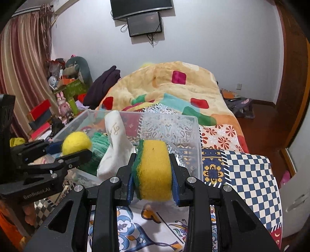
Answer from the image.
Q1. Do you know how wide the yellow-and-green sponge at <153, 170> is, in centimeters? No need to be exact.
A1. I'd estimate 3 centimeters.

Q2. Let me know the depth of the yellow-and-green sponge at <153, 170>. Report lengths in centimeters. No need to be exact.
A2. It's 9 centimeters away.

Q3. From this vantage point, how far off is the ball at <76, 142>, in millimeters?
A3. The depth is 140 millimeters.

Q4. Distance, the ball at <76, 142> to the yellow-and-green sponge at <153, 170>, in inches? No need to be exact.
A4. About 5 inches.

